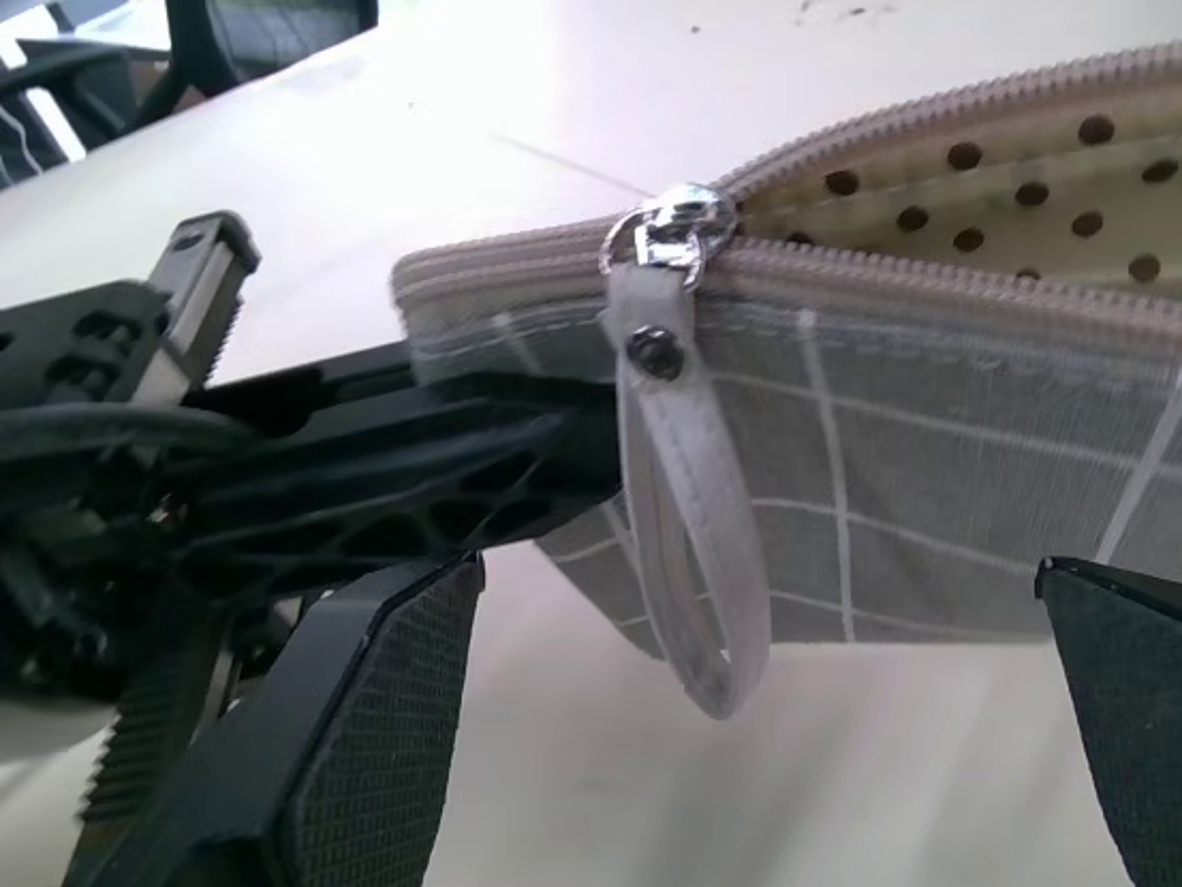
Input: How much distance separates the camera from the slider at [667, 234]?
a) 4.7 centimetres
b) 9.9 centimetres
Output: b) 9.9 centimetres
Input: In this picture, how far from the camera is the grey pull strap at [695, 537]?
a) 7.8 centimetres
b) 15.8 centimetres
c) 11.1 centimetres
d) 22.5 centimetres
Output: c) 11.1 centimetres
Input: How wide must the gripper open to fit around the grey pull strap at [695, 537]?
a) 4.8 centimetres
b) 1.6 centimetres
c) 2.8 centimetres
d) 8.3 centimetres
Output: b) 1.6 centimetres
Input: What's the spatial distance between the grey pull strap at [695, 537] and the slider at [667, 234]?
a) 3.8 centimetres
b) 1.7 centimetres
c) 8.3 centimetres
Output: a) 3.8 centimetres
